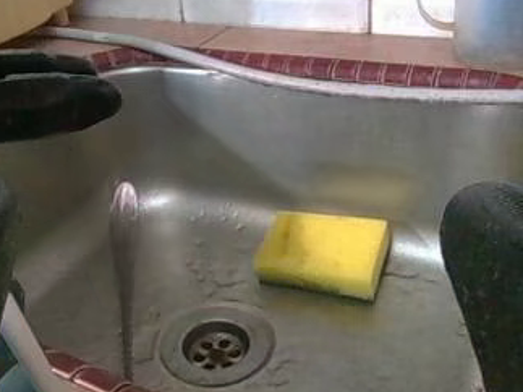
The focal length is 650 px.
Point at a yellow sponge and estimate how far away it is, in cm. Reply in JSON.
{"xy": [327, 253], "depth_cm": 50.4}
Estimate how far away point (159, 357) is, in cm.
47.3
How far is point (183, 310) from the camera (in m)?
0.51
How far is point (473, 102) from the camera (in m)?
0.42
